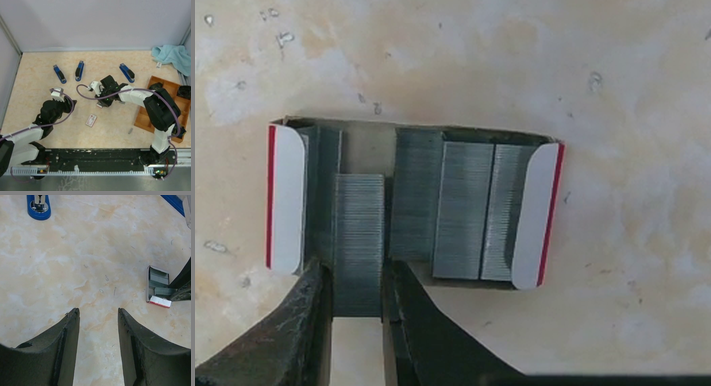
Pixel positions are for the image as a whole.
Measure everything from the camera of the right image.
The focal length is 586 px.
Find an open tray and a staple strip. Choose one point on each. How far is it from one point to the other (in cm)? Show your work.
Open tray: at (542, 218), depth ≈ 14.4 cm
Staple strip: at (358, 226), depth ≈ 14.6 cm
Difference across the image ≈ 4.6 cm
Depth difference = 14.6 - 14.4 = 0.2 cm
Total distance = sqrt(difference across the image^2 + depth difference^2) = sqrt(4.6^2 + 0.2^2) = 4.6 cm
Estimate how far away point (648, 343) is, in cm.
16.8
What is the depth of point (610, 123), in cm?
14.9
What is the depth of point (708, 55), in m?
0.144
